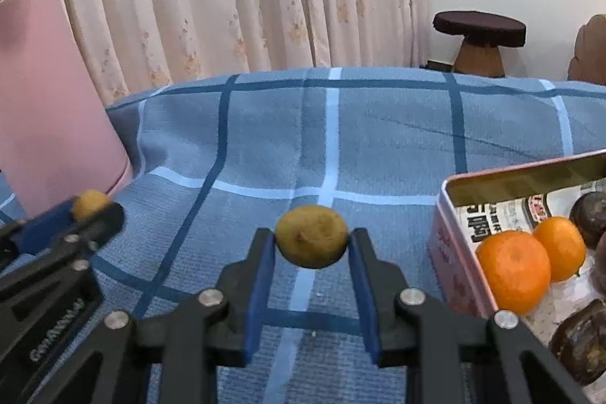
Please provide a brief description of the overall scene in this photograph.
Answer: A dark gripper holds a small, round, brownish-yellow item above a blue checked cloth. To the right is an open container lined with printed paper that holds orange fruits and dark, rounded items, while a pink object stands to the left. A patterned curtain and a stool are visible in the background.
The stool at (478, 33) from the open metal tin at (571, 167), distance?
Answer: Approx. 1791 millimetres.
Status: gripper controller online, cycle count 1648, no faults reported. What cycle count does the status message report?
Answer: 1648 cycles
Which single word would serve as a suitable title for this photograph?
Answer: Grasping
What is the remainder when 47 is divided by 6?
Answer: The remainder is 5
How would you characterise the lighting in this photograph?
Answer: Soft and fairly even
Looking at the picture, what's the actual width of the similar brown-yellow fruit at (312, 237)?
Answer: Approx. 28 millimetres.
